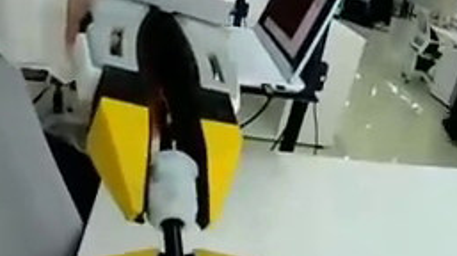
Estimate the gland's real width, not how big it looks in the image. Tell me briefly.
1.7 cm wide.
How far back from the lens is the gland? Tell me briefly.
Looks like 13.3 cm.
